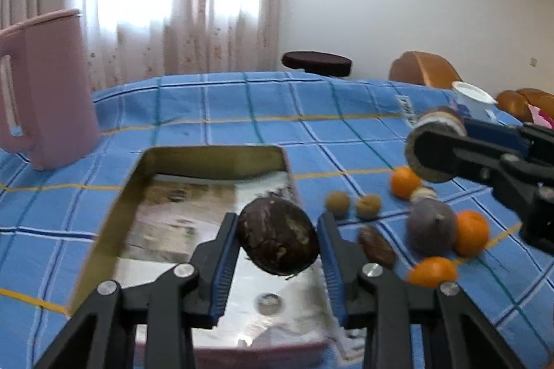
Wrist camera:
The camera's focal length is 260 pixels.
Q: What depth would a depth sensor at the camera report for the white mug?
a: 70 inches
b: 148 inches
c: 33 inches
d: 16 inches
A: d
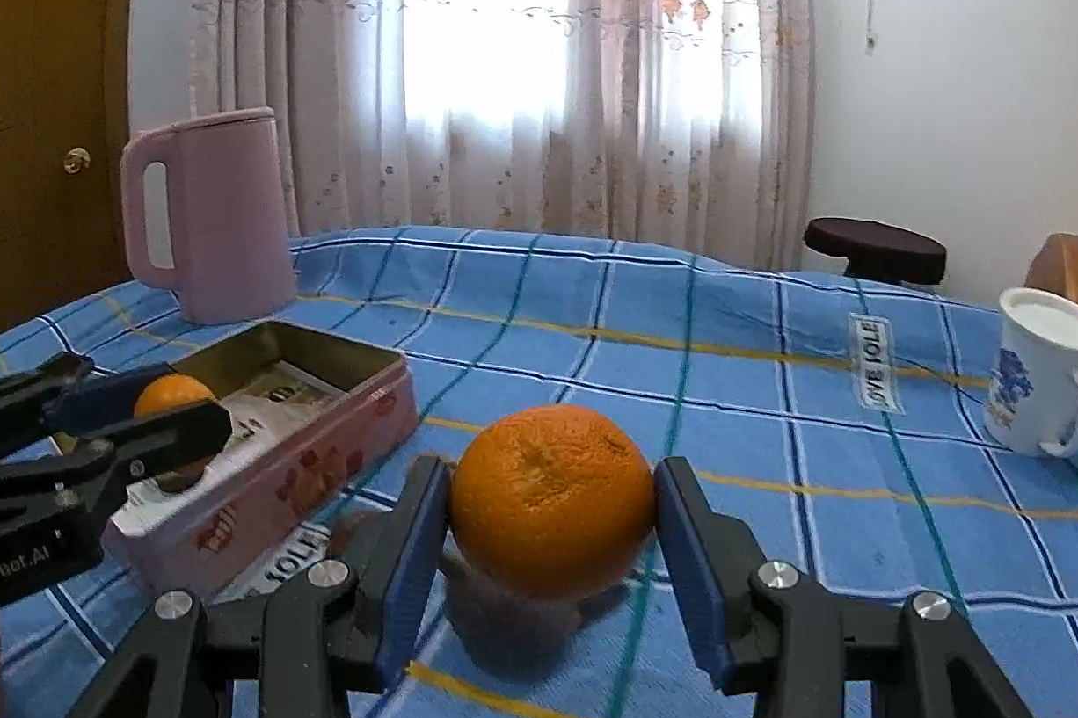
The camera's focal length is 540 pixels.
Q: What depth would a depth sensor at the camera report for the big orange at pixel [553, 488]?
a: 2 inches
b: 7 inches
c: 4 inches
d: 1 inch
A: c
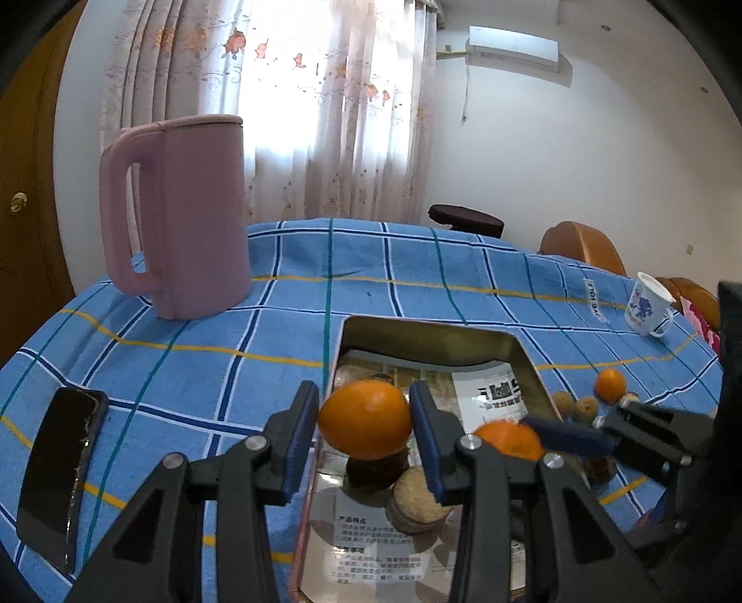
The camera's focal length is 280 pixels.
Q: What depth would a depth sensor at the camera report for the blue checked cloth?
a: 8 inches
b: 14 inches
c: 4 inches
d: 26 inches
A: a
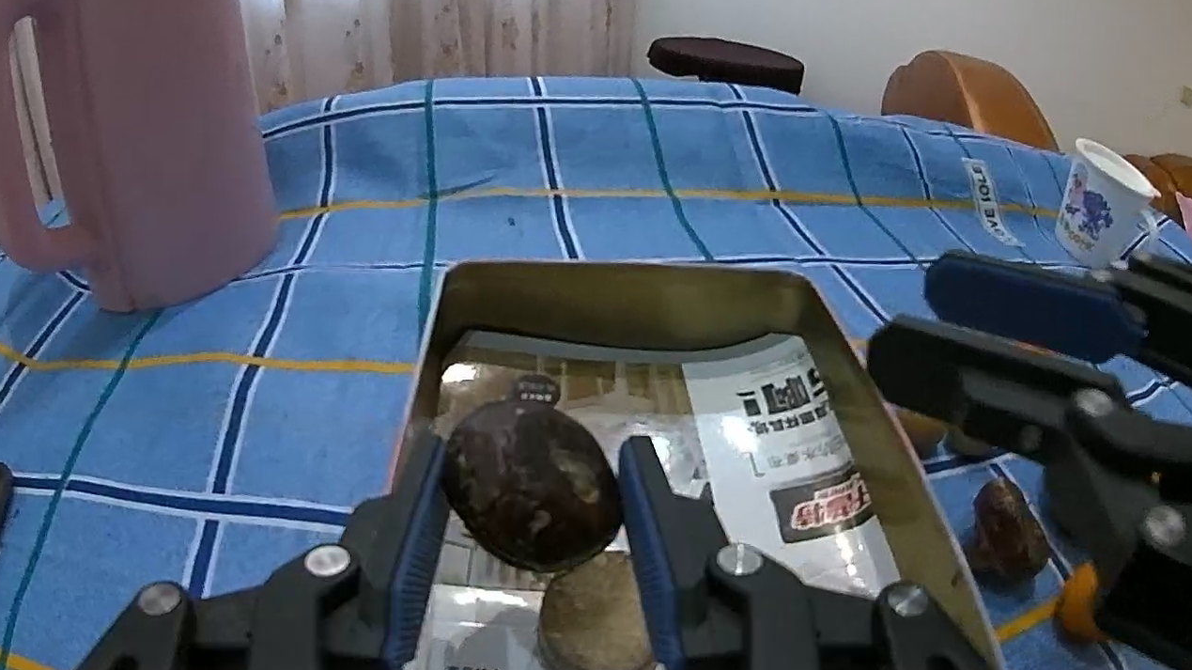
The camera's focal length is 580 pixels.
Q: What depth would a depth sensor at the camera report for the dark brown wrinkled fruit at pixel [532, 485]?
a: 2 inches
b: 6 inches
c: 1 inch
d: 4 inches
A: d
